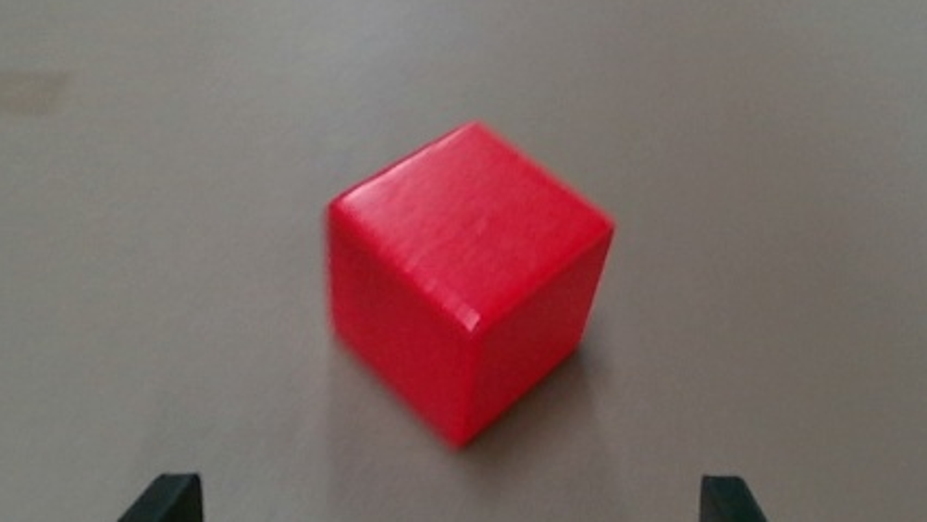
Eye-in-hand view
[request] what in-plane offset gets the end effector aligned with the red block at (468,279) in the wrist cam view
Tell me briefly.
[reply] 0.002 metres right and 0.039 metres up, then it's aligned.
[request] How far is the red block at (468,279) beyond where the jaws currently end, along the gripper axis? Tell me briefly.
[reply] The red block at (468,279): 0.019 metres.
